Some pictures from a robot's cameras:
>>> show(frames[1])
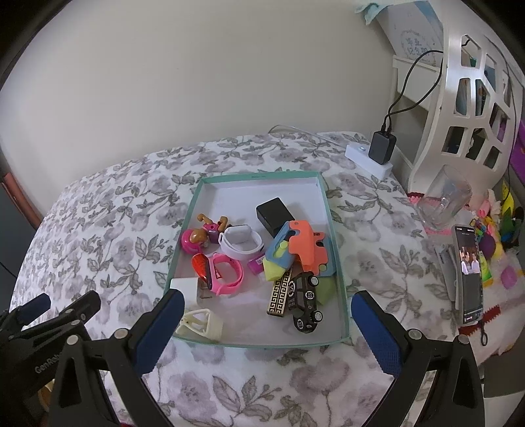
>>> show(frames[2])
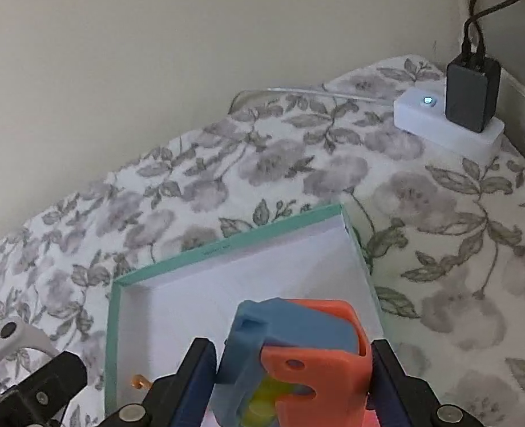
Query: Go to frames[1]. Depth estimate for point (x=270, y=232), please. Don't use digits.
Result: thirty-one centimetres
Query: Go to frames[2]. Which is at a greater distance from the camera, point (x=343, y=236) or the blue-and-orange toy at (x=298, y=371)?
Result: point (x=343, y=236)
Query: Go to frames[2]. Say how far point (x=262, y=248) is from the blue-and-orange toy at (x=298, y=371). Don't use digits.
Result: twenty-two centimetres
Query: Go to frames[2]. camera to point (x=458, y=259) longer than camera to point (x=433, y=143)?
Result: nope
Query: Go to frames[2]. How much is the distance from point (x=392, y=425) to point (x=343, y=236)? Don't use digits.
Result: twenty-three centimetres
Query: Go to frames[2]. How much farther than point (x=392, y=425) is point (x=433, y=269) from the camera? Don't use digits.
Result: eighteen centimetres
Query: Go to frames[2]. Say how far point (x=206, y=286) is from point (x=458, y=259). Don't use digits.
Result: twenty-two centimetres
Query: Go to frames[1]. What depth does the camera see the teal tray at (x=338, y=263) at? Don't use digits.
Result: twenty-five centimetres
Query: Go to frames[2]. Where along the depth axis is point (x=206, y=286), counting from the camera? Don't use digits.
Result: thirty-one centimetres
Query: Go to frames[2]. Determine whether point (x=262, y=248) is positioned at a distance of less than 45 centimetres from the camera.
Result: yep
